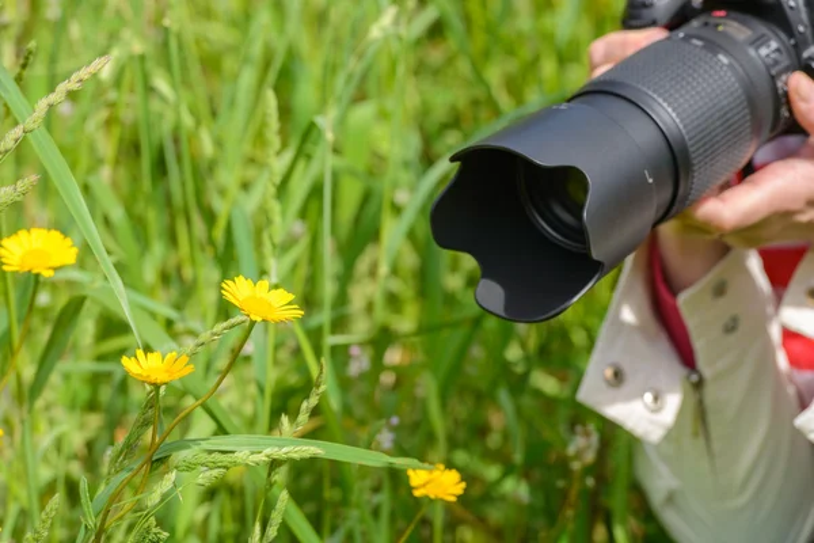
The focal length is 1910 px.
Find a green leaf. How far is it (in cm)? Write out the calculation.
Pixel: (265, 444)
Edges: (110, 479), (430, 466)
Size in pixels = √((430 − 110)² + (479 − 466)²) = 320 px
Physical size ≈ 14.2 cm
Distance = focal length × physical size ÷ size in pixels = 1910 × 14.2 ÷ 320 = 84.8 cm
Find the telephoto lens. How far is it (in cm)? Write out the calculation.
Pixel: (612, 162)
Edges: (476, 259), (786, 37)
Size in pixels = √((786 − 476)² + (259 − 37)²) = 381 px
Physical size ≈ 19.7 cm
Distance = focal length × physical size ÷ size in pixels = 1910 × 19.7 ÷ 381 = 98.8 cm
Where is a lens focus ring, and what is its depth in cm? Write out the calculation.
Pixel: (693, 106)
Edges: (649, 46), (740, 166)
Size in pixels = √((740 − 649)² + (166 − 46)²) = 151 px
Physical size ≈ 7.7 cm
Distance = focal length × physical size ÷ size in pixels = 1910 × 7.7 ÷ 151 = 97.4 cm
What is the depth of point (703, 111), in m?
0.977
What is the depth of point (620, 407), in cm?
110.1
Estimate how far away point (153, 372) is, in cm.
78.7
